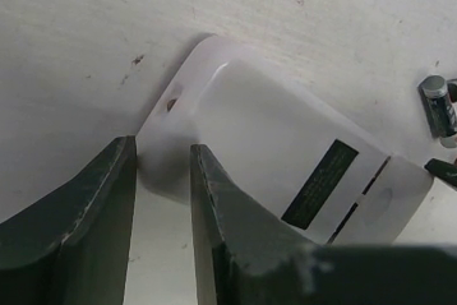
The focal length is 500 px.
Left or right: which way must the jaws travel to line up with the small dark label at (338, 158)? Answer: The small dark label at (338, 158)? right.
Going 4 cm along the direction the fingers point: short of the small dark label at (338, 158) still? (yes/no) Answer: No
